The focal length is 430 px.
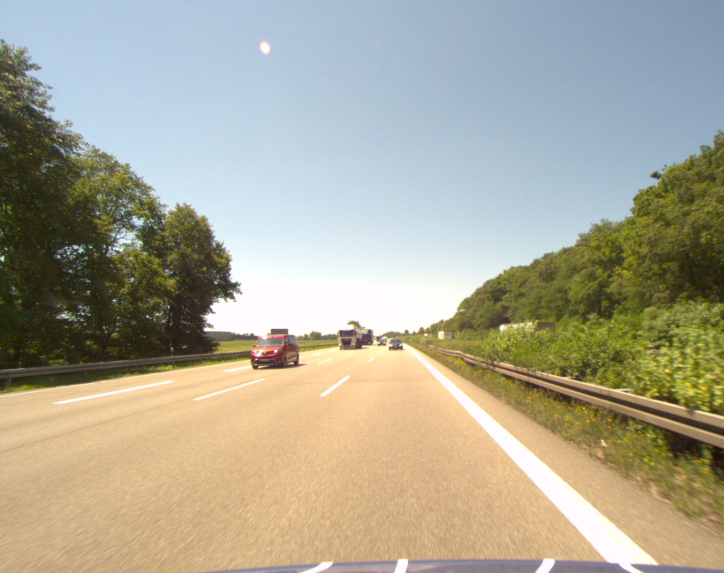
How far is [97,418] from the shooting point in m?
10.4

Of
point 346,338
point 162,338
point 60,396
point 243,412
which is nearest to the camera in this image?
point 243,412

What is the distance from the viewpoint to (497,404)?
31.2ft

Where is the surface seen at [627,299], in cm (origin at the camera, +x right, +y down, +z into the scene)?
(4008, 190, 6144)

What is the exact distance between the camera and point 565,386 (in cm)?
754

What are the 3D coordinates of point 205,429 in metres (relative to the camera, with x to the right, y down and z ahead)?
(-2.96, 2.79, 8.34)

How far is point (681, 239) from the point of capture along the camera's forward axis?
38.7 meters

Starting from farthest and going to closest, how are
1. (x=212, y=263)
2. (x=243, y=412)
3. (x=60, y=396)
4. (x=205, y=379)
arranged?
(x=212, y=263)
(x=205, y=379)
(x=60, y=396)
(x=243, y=412)

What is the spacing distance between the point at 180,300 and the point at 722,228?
49.6 metres

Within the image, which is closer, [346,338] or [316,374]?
[316,374]

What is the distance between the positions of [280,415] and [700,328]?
1592 inches

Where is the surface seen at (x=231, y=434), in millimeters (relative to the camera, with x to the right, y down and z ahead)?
(-2315, 2709, 7792)

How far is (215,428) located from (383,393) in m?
5.22

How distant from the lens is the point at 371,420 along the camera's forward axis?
8.45 metres

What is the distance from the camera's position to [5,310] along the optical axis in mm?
22223

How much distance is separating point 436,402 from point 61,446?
24.5 ft

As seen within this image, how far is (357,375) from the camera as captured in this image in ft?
60.8

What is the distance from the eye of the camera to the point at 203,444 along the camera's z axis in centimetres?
713

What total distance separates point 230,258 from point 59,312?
868 inches

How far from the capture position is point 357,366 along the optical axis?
81.1 feet

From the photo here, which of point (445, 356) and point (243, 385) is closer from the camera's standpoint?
point (243, 385)

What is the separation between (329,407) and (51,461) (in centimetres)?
531

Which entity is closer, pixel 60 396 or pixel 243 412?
pixel 243 412
